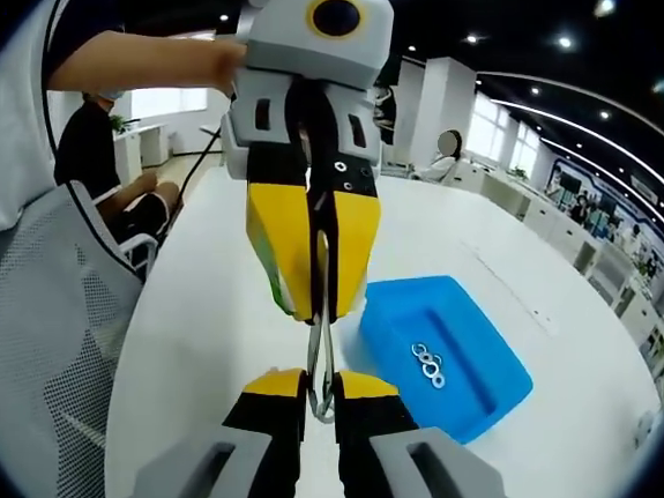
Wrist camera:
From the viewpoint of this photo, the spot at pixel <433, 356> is 0.223 m away.
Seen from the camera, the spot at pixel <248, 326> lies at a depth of 0.226 m.
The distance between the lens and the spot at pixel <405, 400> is 0.163 m.
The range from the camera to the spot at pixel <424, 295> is 0.268 m.
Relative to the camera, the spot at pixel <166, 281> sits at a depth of 0.251 m.
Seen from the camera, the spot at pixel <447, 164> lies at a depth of 1.816 m.
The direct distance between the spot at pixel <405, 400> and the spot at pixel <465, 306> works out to 0.131 m.
